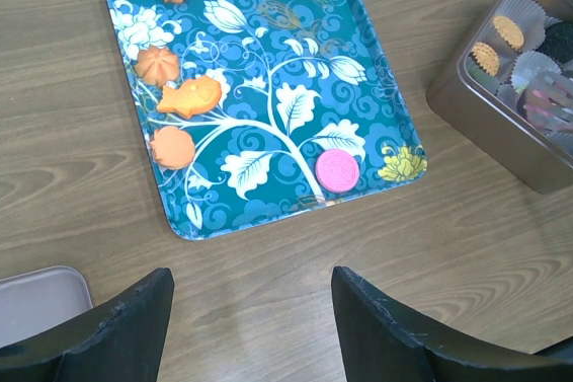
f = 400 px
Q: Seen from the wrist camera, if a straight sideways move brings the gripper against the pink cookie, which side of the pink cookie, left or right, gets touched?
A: Left
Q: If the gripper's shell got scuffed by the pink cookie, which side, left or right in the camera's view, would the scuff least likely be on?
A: Left
